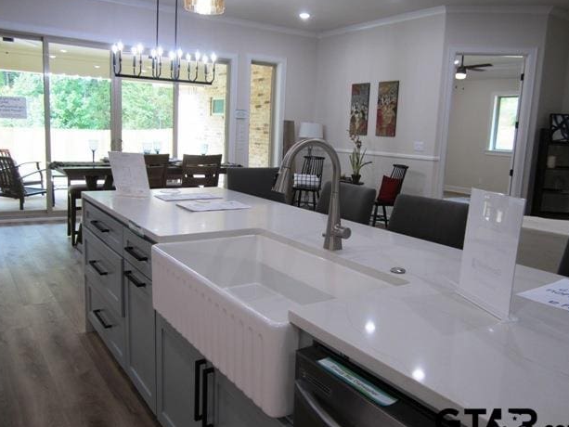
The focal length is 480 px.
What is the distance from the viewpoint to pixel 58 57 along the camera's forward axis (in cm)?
598

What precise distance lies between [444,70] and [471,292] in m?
5.25

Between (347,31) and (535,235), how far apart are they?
17.6 ft

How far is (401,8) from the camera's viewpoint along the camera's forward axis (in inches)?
237

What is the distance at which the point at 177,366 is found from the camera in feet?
5.67

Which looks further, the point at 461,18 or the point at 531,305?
the point at 461,18

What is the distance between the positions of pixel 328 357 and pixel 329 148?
2.90 feet

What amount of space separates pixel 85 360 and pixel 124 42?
186 inches

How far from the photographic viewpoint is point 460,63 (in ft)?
26.3

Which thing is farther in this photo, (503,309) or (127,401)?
(127,401)

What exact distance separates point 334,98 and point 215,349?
6622 mm

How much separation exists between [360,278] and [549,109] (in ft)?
18.4

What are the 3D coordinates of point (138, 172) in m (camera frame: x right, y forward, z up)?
(-0.86, 2.84, 0.24)

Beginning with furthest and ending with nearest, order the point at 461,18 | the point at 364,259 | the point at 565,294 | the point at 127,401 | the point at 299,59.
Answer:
the point at 299,59 → the point at 461,18 → the point at 127,401 → the point at 364,259 → the point at 565,294

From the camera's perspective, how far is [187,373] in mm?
1654

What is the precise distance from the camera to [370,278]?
4.97 ft

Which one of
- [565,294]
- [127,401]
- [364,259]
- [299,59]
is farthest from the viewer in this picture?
[299,59]

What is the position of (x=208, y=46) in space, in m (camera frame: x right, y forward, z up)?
(-1.07, 6.76, 2.34)

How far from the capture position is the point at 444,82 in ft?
19.3

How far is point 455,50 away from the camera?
5803mm

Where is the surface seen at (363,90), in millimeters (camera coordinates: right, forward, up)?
(1138, 6934, 1774)

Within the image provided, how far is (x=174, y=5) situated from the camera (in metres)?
6.27

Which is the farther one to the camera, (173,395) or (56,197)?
(56,197)
